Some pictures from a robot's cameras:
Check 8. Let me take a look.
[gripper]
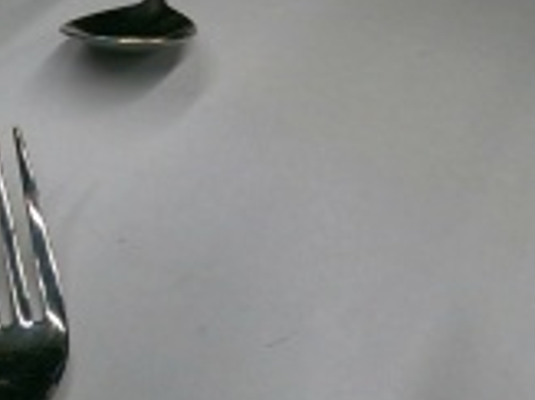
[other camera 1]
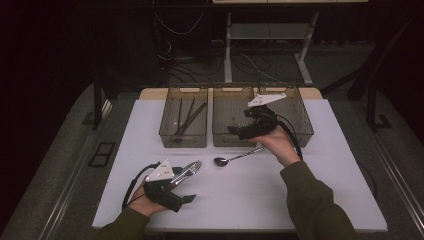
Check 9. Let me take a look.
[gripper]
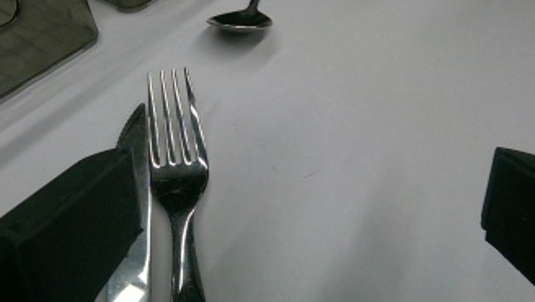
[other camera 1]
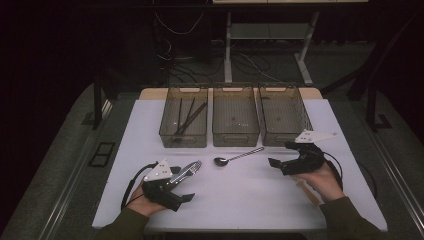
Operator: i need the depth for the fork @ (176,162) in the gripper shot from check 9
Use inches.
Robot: 5.9
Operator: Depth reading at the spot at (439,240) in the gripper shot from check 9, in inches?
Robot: 5.4
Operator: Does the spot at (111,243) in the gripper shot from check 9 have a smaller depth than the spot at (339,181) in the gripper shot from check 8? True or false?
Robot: True.
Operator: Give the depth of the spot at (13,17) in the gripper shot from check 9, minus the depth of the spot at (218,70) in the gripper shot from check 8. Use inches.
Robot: -2.2
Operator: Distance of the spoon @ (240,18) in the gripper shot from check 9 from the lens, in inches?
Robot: 7.9
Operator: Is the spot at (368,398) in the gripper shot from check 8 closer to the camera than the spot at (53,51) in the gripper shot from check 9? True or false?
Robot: True.
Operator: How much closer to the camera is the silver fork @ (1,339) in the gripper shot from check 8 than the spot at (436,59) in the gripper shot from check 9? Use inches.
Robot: 2.7
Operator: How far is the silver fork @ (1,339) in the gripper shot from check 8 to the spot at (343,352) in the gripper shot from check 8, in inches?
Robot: 2.7
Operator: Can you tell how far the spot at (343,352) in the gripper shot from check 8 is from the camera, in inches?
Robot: 5.8
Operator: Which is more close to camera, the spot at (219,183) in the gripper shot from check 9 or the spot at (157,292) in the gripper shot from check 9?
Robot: spot at (157,292) in the gripper shot from check 9
